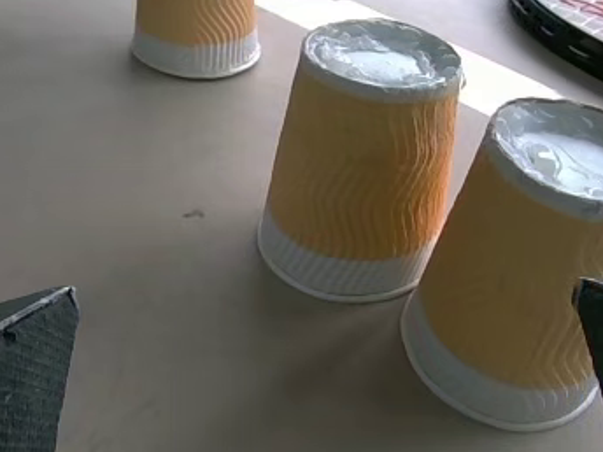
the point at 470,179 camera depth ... 8.3 in
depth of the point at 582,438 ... 8.8 in
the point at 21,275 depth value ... 9.8 in
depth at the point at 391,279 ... 10.2 in
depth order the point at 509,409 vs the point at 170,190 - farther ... the point at 170,190
